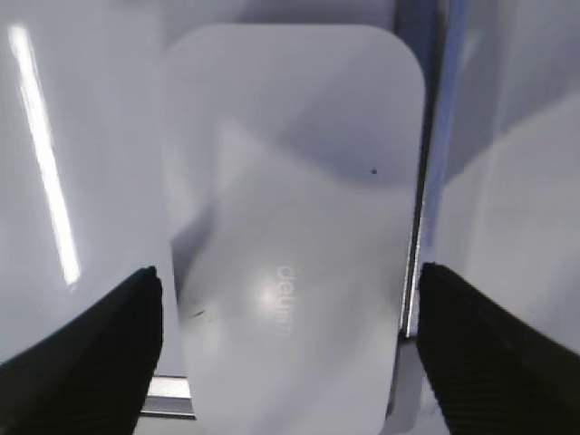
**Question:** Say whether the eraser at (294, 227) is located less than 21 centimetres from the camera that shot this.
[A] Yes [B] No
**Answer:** [A]

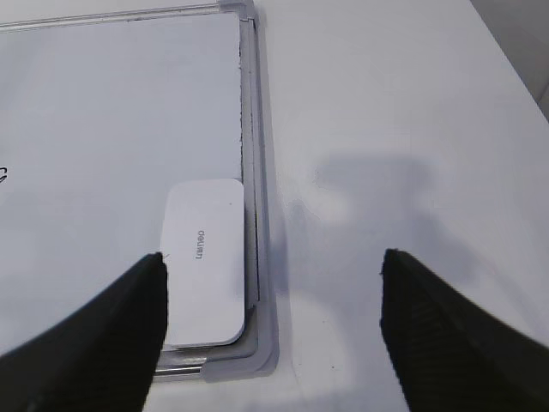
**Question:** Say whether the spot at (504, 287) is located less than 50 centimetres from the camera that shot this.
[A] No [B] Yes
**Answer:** [B]

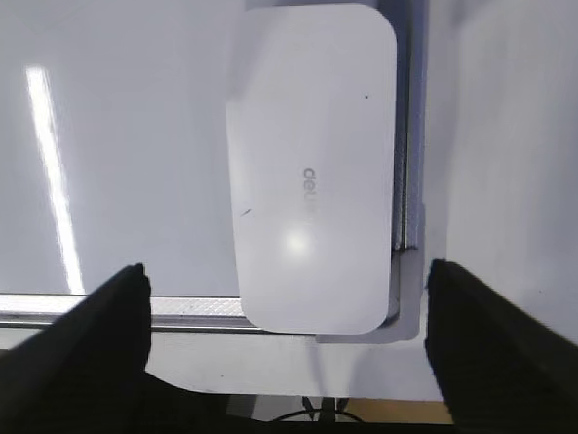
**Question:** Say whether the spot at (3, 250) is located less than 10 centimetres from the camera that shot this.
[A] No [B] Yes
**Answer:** [A]

